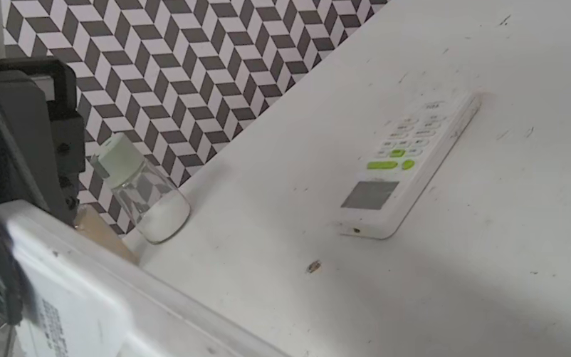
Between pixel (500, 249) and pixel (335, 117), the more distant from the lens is pixel (335, 117).
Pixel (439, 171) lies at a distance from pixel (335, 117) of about 186 millimeters.
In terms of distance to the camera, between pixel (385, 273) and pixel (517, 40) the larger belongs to pixel (517, 40).
